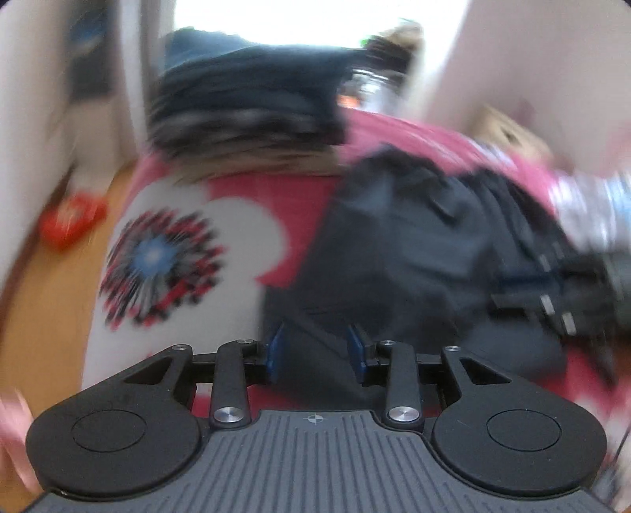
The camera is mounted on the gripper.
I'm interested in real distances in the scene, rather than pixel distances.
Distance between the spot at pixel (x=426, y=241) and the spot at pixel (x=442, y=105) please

About 1690 mm

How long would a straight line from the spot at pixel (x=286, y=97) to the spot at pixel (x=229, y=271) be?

About 182 mm

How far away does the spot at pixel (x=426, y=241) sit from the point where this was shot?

About 302 mm

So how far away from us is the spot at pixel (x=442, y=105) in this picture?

About 1546 mm

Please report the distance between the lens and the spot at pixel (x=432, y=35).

About 1407 mm

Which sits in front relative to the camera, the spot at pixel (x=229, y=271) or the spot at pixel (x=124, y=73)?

The spot at pixel (x=229, y=271)

